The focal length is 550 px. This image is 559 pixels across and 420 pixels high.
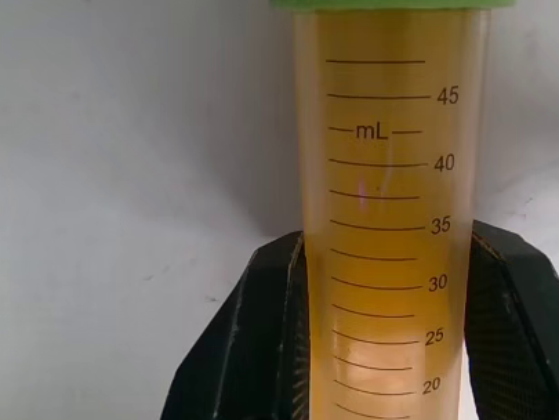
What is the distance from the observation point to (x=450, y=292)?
83mm

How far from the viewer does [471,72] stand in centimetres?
7.2

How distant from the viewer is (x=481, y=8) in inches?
2.68

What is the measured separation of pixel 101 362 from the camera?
0.462 feet

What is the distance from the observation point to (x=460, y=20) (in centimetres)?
6.8

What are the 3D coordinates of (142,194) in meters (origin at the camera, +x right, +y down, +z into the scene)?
(-0.029, -0.004, 0.120)

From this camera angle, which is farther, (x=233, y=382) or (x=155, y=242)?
(x=155, y=242)

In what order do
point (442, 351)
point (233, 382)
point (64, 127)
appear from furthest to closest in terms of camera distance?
point (64, 127) → point (442, 351) → point (233, 382)

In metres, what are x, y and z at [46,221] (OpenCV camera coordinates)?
(-0.052, 0.002, 0.127)

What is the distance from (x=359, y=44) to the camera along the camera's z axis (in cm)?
6.9

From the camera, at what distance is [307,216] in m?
0.089

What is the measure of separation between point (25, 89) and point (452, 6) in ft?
0.290

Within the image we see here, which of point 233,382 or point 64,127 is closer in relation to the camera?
point 233,382

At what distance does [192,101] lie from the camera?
109 mm

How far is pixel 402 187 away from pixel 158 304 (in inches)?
3.02

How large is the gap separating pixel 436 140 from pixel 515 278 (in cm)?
2.1

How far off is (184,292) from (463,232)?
0.070 m

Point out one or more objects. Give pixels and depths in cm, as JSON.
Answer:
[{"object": "loose yellow test tube", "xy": [389, 163], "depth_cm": 7.3}]
